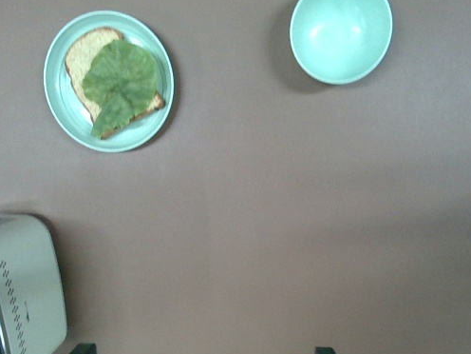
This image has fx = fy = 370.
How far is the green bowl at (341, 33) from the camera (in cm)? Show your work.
Actual span: about 13.3 cm
Edge pixels: (290, 39), (390, 39)
Span in the image = 390 - 290 = 100 px
Depth = focal length * actual span / span in the image = 370 * 13.3 / 100 = 49.2 cm
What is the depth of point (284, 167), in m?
0.587
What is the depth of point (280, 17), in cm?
53.8
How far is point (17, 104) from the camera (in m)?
0.586
